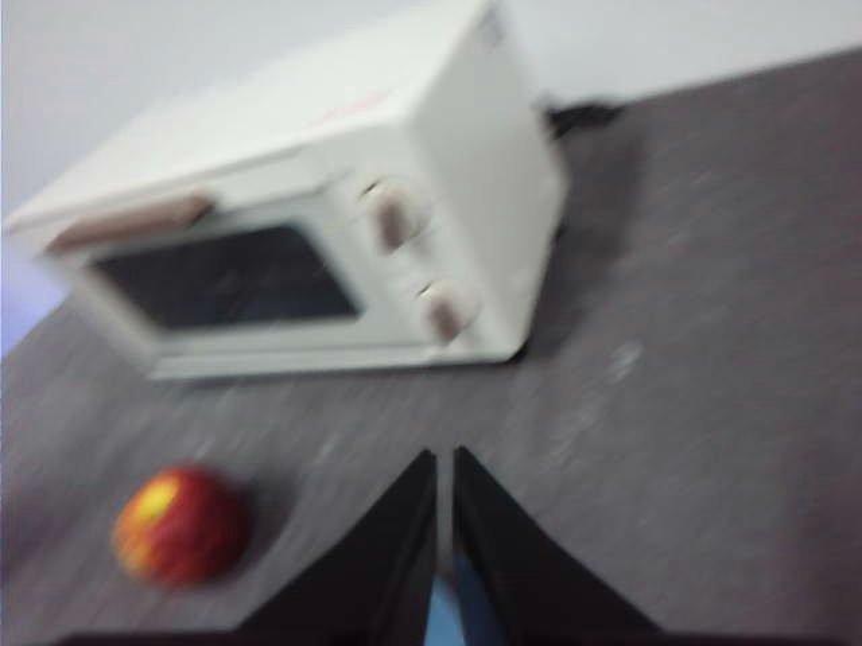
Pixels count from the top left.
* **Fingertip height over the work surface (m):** 0.199
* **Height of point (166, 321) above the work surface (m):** 0.083
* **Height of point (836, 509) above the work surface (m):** 0.000
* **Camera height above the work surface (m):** 0.292
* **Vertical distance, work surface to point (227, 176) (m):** 0.192
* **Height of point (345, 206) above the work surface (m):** 0.159
